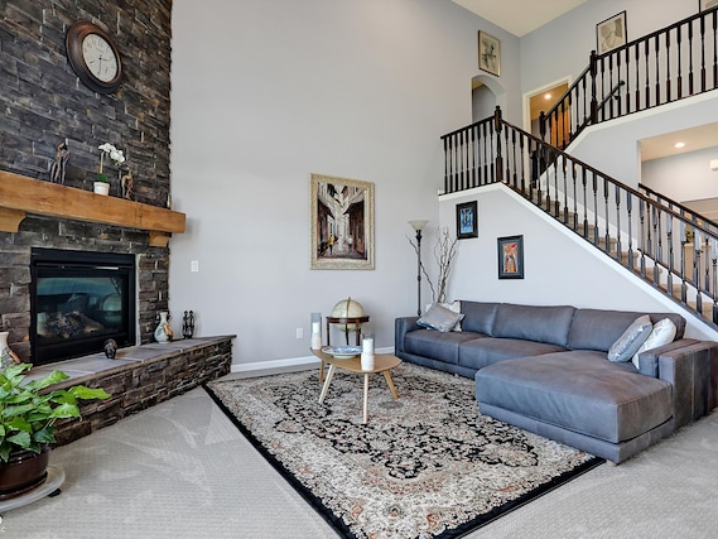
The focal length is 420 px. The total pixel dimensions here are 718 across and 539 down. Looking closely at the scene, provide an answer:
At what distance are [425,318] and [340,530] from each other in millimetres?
3504

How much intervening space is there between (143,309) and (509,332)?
3.77 meters

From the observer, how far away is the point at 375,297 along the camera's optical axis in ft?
19.4

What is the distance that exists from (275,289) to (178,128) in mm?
2051

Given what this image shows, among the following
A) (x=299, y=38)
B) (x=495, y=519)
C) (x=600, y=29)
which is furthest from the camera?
(x=600, y=29)

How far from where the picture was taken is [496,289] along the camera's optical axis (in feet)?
18.3

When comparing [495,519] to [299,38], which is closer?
[495,519]

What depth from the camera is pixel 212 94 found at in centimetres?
475

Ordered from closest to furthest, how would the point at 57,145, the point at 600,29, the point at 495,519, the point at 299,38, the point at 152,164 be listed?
the point at 495,519, the point at 57,145, the point at 152,164, the point at 299,38, the point at 600,29

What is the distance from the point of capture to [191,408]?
3537mm

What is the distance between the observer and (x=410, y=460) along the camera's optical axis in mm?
2483

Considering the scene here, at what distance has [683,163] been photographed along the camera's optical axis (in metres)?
5.86

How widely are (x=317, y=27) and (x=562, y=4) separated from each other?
437 centimetres

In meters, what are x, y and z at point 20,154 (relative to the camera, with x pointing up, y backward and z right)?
(0.80, -3.03, -2.36)

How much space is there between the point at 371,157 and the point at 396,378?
310 cm

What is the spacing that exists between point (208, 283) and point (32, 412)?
2617mm

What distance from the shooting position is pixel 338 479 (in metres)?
2.28

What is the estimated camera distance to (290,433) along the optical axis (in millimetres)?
2945

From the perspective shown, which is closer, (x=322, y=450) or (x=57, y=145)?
(x=322, y=450)

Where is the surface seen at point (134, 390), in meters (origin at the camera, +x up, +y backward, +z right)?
(-0.95, -3.37, -1.76)

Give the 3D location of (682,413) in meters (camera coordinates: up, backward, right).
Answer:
(-0.99, -2.85, 2.22)

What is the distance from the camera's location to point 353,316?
502 cm

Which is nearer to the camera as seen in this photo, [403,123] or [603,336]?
[603,336]
